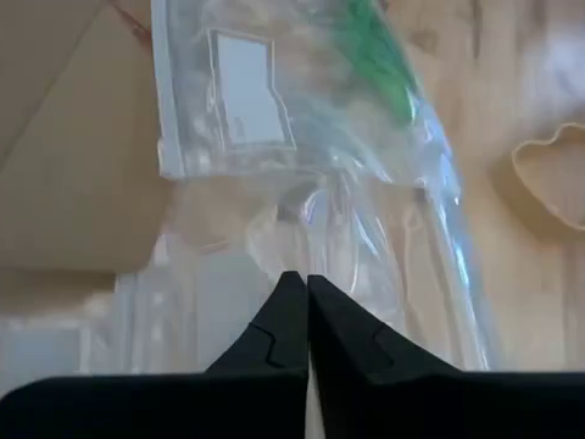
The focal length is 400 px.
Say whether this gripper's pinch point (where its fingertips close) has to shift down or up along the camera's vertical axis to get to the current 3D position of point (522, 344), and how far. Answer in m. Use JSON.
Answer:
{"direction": "down", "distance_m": 0.034}

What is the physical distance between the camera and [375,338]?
6.9 centimetres

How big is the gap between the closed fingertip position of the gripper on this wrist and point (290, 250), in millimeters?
45

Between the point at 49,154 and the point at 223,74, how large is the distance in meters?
0.08

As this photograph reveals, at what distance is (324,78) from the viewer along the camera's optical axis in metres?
0.21

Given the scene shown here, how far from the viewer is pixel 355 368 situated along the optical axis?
0.201 feet

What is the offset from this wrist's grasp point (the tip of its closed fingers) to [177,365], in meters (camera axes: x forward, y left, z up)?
(0.010, 0.040, -0.025)

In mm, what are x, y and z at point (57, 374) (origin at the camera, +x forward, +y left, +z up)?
(108, 67, -44)

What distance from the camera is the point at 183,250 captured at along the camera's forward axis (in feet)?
0.45

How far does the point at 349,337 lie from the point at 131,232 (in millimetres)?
92

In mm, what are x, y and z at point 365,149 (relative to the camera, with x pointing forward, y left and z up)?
(192, -35, 34)

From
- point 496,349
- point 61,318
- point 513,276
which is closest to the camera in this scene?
point 61,318

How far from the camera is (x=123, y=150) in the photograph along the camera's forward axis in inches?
5.74

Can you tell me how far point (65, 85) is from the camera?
0.15m

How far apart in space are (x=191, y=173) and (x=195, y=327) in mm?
58

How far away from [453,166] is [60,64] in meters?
0.19

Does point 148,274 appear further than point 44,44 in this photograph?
No

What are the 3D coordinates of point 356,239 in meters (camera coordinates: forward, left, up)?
(0.168, -0.027, -0.008)

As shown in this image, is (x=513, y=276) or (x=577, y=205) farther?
(x=577, y=205)

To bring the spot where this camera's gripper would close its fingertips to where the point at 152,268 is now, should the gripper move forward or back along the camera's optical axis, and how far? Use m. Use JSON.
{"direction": "forward", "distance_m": 0.020}

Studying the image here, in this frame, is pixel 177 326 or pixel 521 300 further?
pixel 521 300

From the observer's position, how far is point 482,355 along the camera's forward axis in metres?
0.17

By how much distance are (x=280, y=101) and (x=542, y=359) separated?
6.44 inches

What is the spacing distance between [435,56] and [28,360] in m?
0.27

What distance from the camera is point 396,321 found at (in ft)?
0.52

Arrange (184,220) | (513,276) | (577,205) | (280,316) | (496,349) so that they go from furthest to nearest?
(577,205), (513,276), (496,349), (184,220), (280,316)

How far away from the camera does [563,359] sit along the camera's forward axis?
181 millimetres
